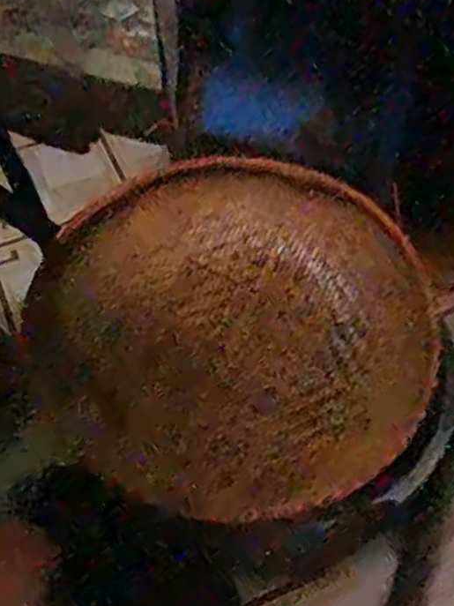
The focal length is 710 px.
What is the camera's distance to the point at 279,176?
1.113 meters

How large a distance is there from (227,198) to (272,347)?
0.254 meters

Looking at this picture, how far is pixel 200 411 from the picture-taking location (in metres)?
1.065

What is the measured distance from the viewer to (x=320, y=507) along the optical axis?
3.178 feet

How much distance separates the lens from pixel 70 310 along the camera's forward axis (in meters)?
1.086

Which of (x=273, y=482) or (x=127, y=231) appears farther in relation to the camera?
(x=127, y=231)

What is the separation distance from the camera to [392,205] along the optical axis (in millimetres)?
1016

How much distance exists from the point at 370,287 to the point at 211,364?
0.267 metres

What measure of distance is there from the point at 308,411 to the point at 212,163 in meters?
0.421

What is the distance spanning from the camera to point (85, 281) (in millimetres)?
1095

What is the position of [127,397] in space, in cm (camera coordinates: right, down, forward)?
(-15.1, 14.3, 106.8)

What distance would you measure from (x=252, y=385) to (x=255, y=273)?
0.177 metres

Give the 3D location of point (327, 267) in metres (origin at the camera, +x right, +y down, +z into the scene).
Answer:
(0.152, -0.053, 1.073)

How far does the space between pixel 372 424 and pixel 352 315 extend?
0.168 metres

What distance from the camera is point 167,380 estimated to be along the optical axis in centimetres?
108.2

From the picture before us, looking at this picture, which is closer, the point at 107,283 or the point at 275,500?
the point at 275,500

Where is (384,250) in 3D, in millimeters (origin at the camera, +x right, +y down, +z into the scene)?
(225, -75, 1016)

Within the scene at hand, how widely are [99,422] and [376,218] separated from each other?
505 millimetres

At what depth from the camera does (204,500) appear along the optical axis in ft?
3.316

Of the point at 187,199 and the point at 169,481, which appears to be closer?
the point at 169,481

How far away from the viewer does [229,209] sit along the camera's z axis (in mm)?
1134
